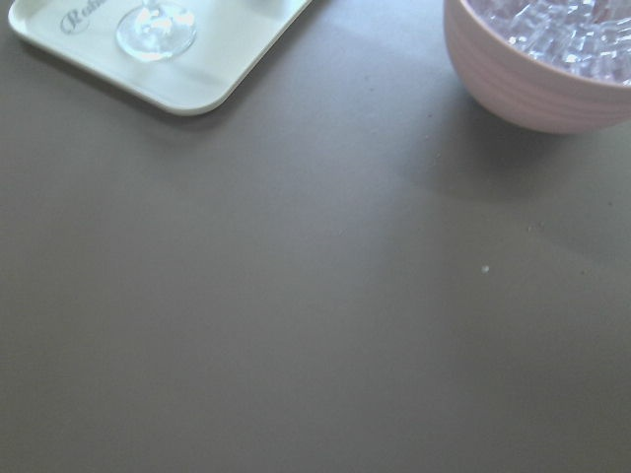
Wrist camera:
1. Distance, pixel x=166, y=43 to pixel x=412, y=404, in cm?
Approx. 31.6 cm.
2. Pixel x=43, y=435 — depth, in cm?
Approx. 23.9 cm.
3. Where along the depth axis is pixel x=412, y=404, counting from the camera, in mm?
Approx. 268 mm.
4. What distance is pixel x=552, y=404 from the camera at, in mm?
Approx. 278 mm.
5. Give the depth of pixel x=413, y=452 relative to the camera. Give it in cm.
Approx. 25.7 cm.
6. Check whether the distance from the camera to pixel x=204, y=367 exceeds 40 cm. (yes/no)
No.
